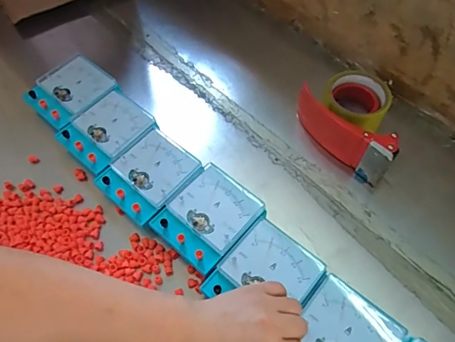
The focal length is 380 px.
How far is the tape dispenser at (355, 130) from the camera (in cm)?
55.2
